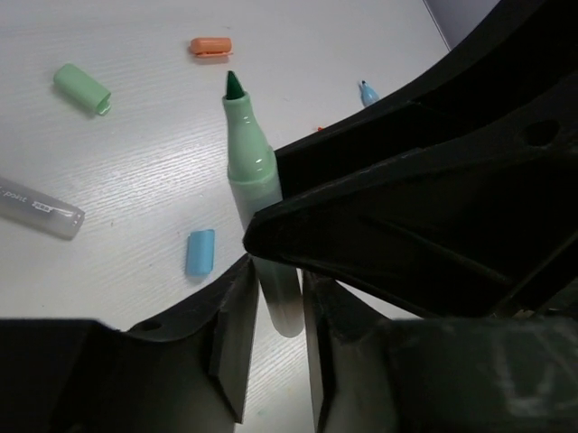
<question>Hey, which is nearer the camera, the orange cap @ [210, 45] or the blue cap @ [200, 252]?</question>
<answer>The blue cap</answer>
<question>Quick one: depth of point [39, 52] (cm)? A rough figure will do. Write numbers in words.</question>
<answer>Thirty centimetres</answer>
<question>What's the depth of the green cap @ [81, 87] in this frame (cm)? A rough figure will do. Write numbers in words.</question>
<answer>Thirty centimetres</answer>
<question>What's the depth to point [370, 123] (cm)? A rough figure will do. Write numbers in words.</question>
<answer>Eleven centimetres</answer>
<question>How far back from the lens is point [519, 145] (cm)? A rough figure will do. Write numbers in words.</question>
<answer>Eight centimetres</answer>
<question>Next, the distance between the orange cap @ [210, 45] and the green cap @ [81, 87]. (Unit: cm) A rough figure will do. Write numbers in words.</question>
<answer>Fourteen centimetres</answer>
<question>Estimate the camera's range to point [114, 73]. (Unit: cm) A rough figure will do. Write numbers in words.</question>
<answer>Thirty-three centimetres</answer>
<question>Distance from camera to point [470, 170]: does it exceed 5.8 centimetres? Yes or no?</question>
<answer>Yes</answer>
